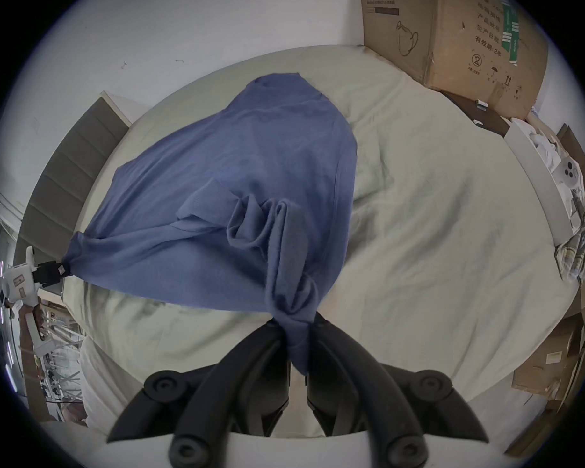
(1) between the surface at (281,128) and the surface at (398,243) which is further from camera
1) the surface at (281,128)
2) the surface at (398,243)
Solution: 1)
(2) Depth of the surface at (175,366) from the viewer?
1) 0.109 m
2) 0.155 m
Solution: 2)
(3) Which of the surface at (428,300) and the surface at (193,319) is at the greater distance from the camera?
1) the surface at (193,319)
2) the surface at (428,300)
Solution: 1)
